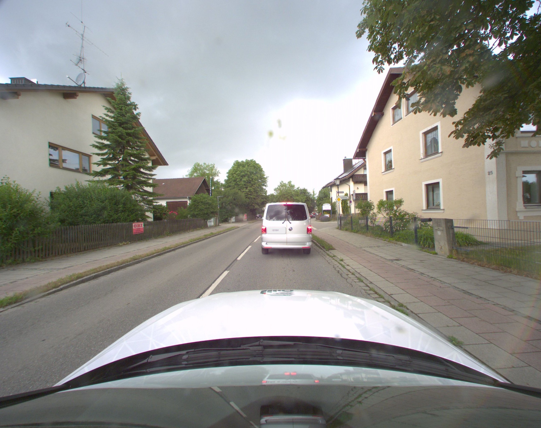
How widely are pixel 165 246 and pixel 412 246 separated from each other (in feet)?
34.1

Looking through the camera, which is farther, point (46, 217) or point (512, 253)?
point (46, 217)

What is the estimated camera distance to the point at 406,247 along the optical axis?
7628 mm

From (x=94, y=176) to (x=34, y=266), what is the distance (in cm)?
770

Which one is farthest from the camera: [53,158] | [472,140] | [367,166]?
[367,166]

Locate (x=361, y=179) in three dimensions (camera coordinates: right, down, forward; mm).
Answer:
(14519, -5417, 33548)

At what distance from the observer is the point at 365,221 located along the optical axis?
11.9 meters

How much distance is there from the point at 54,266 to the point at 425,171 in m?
16.0

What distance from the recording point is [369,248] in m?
8.00

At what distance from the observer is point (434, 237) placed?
641cm

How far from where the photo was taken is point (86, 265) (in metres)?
6.00

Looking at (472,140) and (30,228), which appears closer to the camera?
(472,140)

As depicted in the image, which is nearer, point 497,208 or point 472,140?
point 472,140

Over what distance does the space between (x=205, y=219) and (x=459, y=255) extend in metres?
20.2

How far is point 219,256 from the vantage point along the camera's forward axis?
24.5 ft

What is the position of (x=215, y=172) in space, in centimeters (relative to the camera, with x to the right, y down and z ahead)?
(-1285, -860, 4389)

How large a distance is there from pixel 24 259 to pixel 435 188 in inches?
685

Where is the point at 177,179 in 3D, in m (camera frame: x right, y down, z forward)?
(-19.48, -6.63, 40.55)

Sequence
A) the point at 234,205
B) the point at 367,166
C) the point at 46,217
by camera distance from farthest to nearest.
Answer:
the point at 234,205 → the point at 367,166 → the point at 46,217

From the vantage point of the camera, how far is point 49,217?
6.54m

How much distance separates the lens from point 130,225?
10654 millimetres

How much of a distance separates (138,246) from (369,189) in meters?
16.5

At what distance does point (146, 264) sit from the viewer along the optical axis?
6.40m
